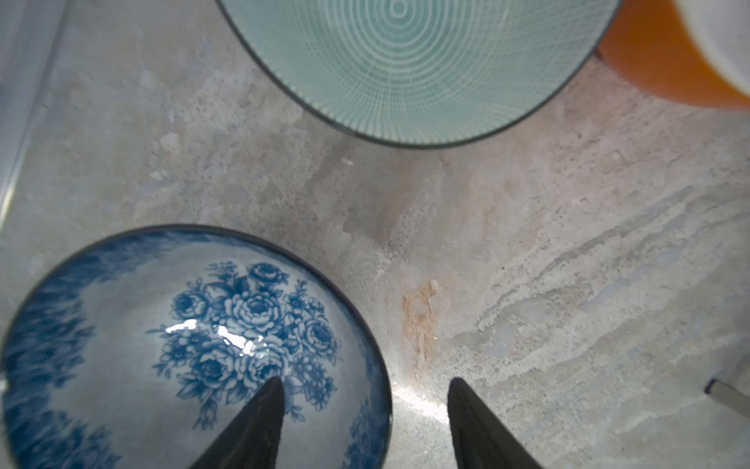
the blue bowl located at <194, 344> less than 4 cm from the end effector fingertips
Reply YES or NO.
NO

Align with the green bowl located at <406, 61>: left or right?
Right, I think.

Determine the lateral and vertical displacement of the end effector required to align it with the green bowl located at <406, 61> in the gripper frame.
Shift 1 in right and 4 in up.

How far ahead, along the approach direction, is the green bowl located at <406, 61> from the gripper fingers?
That'd be 3 in.

